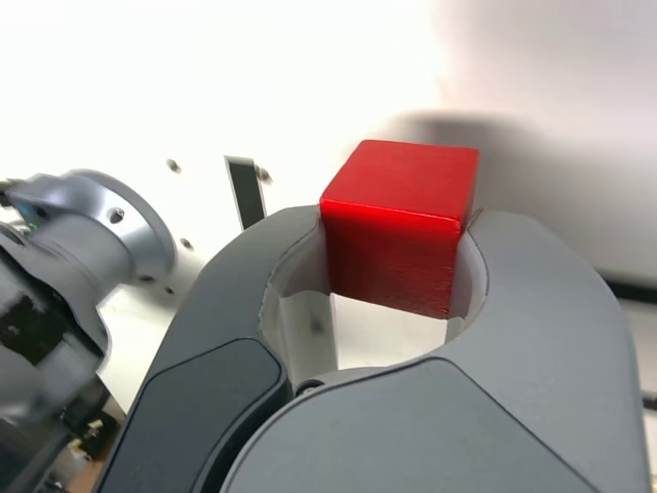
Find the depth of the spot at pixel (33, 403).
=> 24.4 cm.
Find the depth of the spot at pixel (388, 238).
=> 10.5 cm.
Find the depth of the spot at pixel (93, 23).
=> 21.0 cm.
